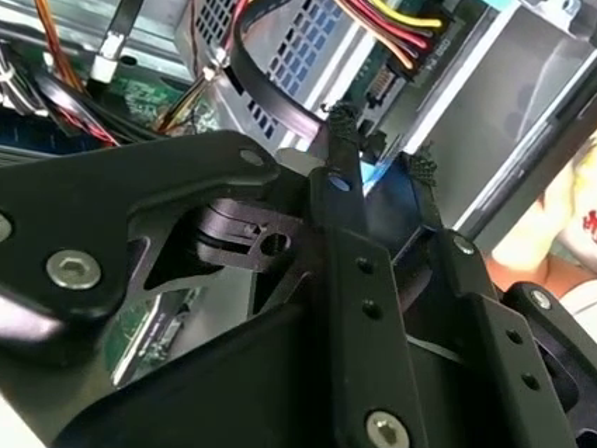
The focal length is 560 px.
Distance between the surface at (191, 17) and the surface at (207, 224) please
It's about 0.191 m.

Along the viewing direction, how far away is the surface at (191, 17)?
I'd say 0.265 m.

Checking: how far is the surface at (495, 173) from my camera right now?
It's roughly 0.220 m from the lens.

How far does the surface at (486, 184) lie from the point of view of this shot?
The camera is 0.222 m from the surface at (486, 184).

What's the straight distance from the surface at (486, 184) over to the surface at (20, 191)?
Roughly 0.185 m in a straight line.

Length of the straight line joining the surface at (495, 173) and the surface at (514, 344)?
roughly 0.142 m

